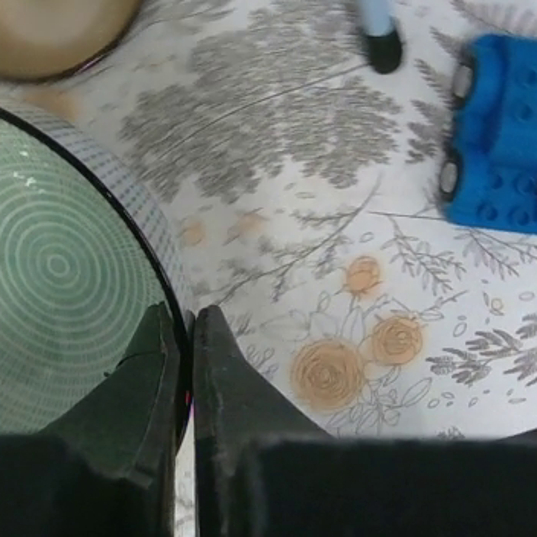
(1) How wide is the flower near (325, 365) where the fingers would close on it in centimeters? Just the number.
Solution: 3.8
(2) What's the distance between the blue toy car near (524, 78) and the flower near (325, 365) in centimeters? Just the number.
Solution: 17.1
(3) Tell which is farther away: the blue toy car near (524, 78) or the flower near (325, 365).
Solution: flower
